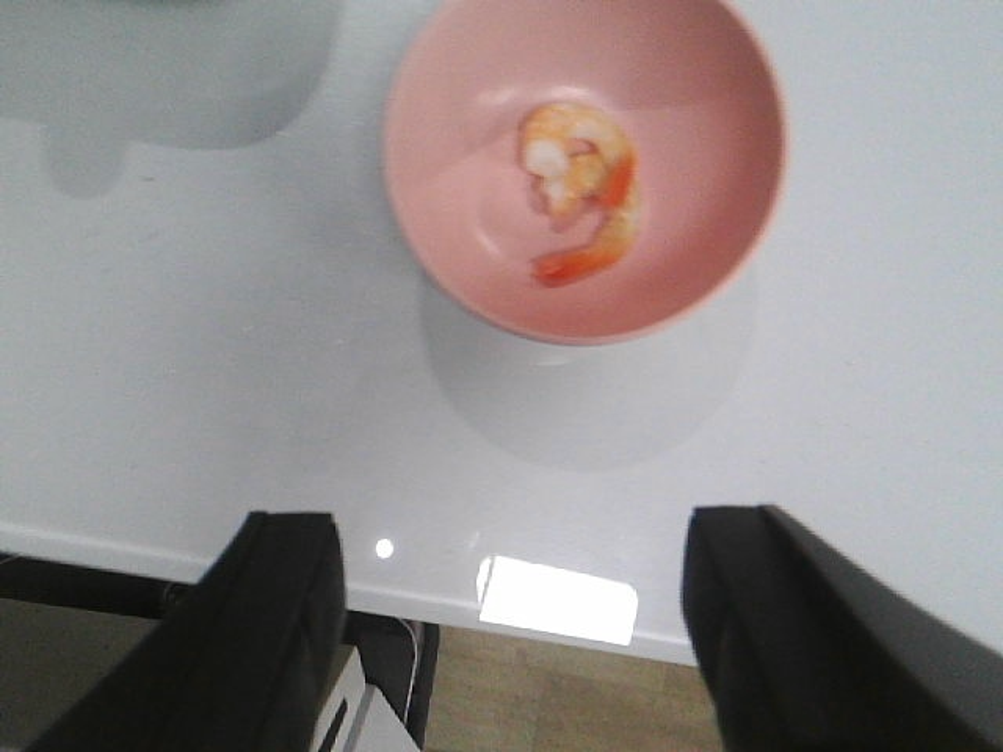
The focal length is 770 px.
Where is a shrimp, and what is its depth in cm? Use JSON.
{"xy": [580, 157], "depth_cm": 30.0}
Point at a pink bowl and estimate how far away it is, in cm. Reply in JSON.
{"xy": [677, 69], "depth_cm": 28.8}
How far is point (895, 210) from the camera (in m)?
0.328
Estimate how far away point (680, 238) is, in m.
0.289
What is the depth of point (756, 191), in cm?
26.7
